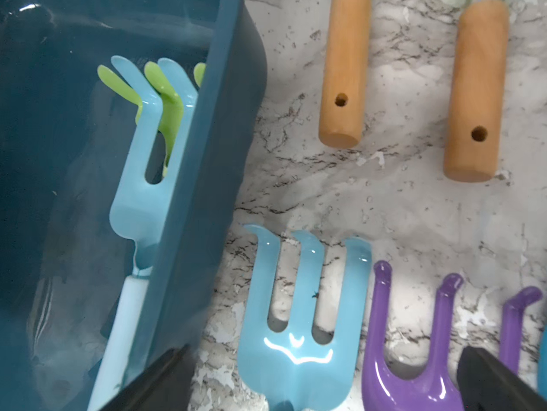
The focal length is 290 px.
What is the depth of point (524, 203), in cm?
14.6
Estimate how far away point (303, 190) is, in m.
0.17
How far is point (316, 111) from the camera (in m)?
0.17
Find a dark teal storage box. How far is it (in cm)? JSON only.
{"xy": [17, 131], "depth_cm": 20.6}
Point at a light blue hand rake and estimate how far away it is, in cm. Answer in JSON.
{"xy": [302, 372], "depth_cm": 15.3}
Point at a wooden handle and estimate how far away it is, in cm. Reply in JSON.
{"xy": [348, 35], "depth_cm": 14.8}
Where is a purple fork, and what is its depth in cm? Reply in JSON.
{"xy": [415, 410], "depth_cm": 14.1}
